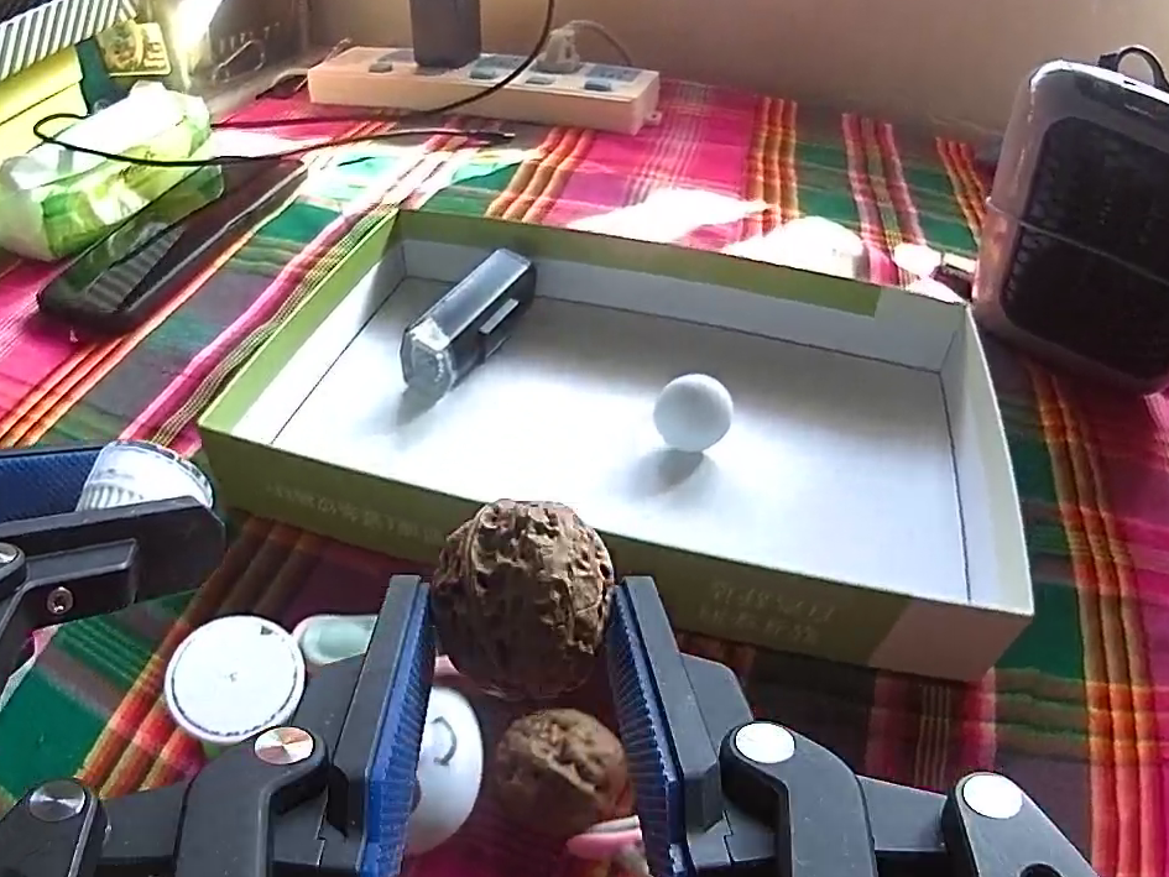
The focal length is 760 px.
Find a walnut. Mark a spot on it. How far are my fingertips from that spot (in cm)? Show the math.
Where the fingertips would meet: pixel (518, 618), depth ≈ 12.9 cm
Walnut: pixel (521, 580), depth ≈ 10.5 cm
Ahead = object depth - fingertip depth = 10.5 - 12.9 = -2.4 cm
Right of the fingertips ≈ 0.0 cm
Down from the fingertips ≈ -1.2 cm
Total distance = sqrt(ahead^2 + right^2 + down^2) = sqrt((-2.4)^2 + 0.0^2 + (-1.2)^2) = 2.7 cm
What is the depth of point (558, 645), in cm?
10.3
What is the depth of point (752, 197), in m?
0.40
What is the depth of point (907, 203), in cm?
40.5
